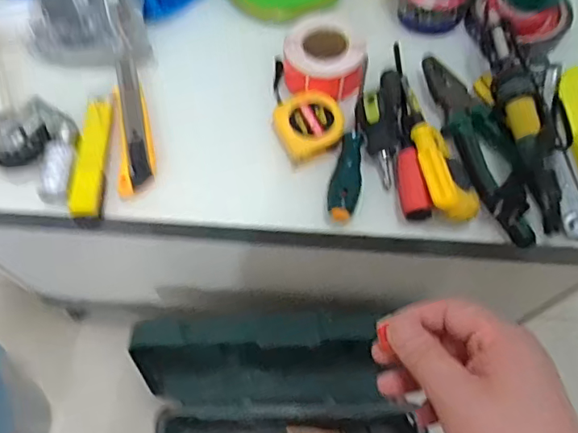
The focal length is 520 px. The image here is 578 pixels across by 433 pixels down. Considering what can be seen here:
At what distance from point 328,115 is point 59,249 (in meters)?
0.386

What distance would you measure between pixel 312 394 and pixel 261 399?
0.226 ft

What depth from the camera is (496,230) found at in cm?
43.7

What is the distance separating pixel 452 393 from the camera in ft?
0.908

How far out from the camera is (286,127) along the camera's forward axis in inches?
18.05

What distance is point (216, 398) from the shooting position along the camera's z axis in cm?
68.8

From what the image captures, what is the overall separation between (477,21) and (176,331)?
1.444ft

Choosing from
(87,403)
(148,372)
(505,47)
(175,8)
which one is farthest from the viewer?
(87,403)

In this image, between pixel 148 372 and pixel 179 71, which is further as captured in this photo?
pixel 148 372

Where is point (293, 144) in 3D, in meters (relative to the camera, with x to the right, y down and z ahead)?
(0.003, -0.063, 0.455)

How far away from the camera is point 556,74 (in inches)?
18.25

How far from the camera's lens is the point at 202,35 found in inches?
21.01

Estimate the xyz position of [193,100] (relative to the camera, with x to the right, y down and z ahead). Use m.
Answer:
(-0.095, -0.115, 0.506)

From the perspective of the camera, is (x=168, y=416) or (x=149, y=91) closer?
(x=149, y=91)

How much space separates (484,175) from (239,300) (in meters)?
0.309

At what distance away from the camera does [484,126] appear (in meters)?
0.459

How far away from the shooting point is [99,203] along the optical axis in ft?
1.409

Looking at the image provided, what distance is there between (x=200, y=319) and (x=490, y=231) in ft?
1.052

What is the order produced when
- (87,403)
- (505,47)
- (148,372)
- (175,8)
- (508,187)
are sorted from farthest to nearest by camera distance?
(87,403) → (148,372) → (175,8) → (505,47) → (508,187)

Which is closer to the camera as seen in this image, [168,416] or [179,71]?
[179,71]

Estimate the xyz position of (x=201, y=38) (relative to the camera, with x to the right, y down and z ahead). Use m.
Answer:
(-0.091, -0.184, 0.532)

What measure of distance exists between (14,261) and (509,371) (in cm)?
58.8

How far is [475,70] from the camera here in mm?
511
